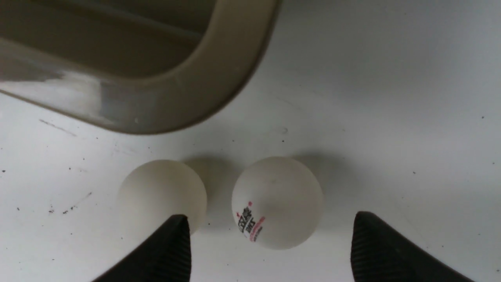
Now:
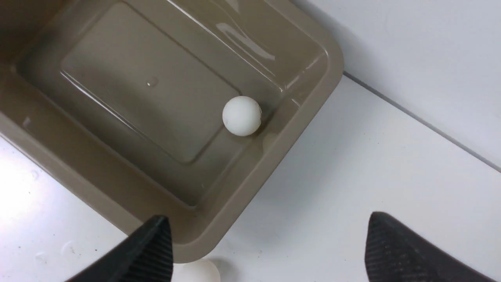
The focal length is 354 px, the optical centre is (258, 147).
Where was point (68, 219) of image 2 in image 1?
out of view
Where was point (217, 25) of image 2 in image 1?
out of view
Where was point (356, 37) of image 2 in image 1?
out of view
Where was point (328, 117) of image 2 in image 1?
out of view
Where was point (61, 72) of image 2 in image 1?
out of view
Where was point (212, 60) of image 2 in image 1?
out of view
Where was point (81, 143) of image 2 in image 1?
out of view
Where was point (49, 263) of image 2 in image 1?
out of view
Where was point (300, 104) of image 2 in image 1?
out of view
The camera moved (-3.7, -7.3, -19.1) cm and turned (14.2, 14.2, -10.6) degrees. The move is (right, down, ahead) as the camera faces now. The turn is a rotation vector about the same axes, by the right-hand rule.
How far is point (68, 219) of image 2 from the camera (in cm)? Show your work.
Match in image 1: out of view, so can't triangulate
Depth by eye ≈ 35.1 cm
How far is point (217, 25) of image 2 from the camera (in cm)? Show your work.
Match in image 1: out of view, so can't triangulate
Depth by eye ≈ 37.4 cm
